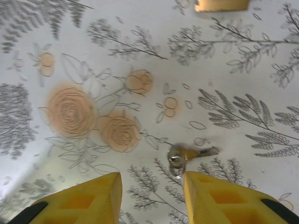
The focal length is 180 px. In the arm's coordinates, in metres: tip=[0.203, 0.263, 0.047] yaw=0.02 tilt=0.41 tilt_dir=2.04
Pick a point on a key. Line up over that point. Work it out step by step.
Key: pixel (187, 155)
Going straight down, the gripper lands at: (162, 158)
Error right in the picture ≈ 0.017 m
Error up in the picture ≈ 0.003 m
Picture right, in the arm's axes = (cos(yaw), sin(yaw)) = (cos(0.02), sin(0.02)) = (1.000, 0.020)
Picture up, in the arm's axes = (-sin(yaw), cos(yaw)) = (-0.020, 1.000)
Move = error right × picture right + error up × picture up = 0.017 × (1.000, 0.020) + 0.003 × (-0.020, 1.000) = (0.017, 0.003) m
Target = tip + move = (0.203, 0.263) + (0.017, 0.003) = (0.220, 0.266) m
Distance to move = √(0.017² + 0.003²) = 0.017 m
Already lined up (within 0.02 m)? 0.017 < 0.02, so yes
